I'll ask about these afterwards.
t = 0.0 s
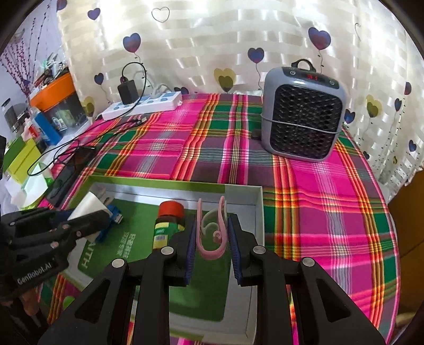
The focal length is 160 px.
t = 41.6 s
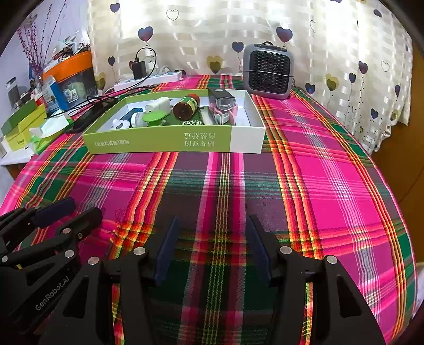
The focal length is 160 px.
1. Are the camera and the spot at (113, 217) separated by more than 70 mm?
Yes.
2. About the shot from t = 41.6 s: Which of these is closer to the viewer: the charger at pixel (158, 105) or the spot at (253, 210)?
The spot at (253, 210).
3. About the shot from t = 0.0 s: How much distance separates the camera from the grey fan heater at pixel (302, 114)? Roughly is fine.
About 167 mm.
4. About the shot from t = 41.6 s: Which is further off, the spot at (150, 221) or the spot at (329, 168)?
The spot at (329, 168).
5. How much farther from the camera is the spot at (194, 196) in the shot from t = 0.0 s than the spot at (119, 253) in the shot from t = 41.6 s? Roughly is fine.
79 mm.
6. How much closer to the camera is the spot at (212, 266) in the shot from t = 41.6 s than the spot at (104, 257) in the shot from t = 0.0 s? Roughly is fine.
46 mm.
